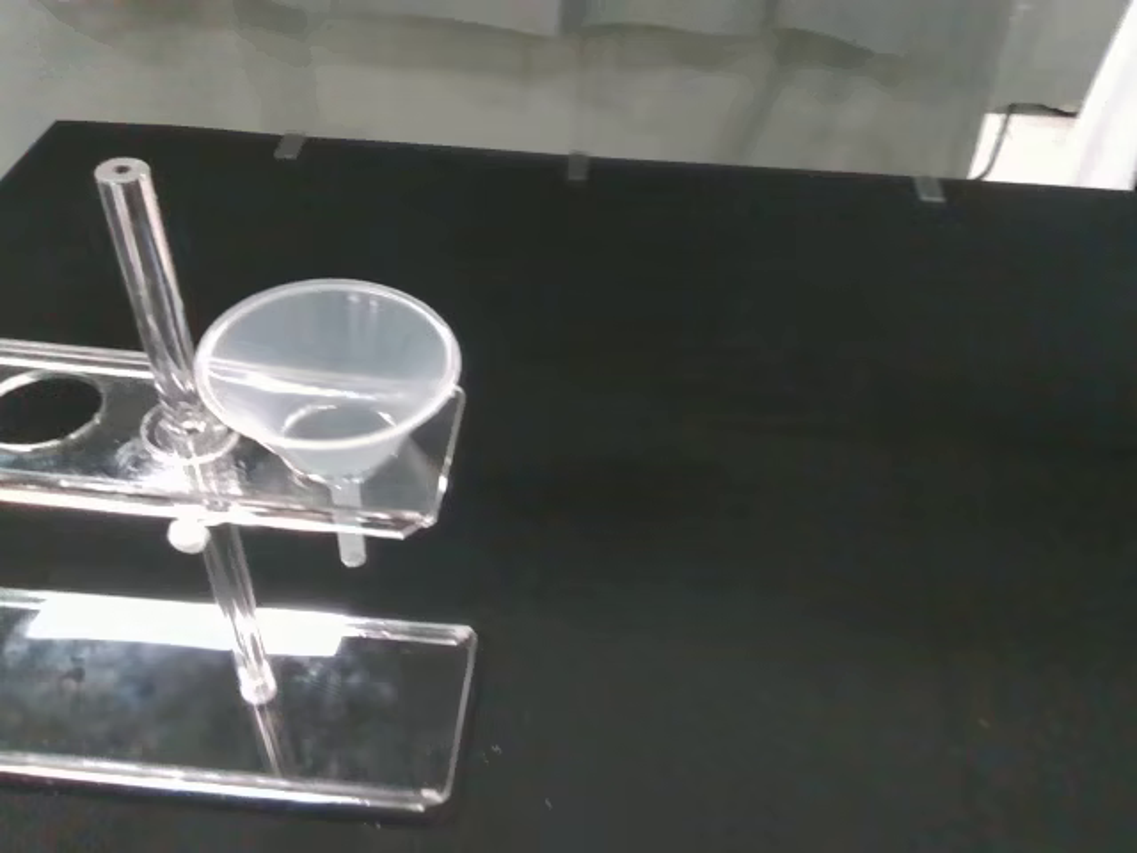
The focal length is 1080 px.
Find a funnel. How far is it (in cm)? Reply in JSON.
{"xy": [333, 375], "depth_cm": 41.3}
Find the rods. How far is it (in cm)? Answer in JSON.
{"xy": [146, 267], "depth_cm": 37.1}
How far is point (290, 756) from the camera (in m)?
0.50
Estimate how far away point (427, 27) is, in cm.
111.8
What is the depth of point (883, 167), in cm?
119.9
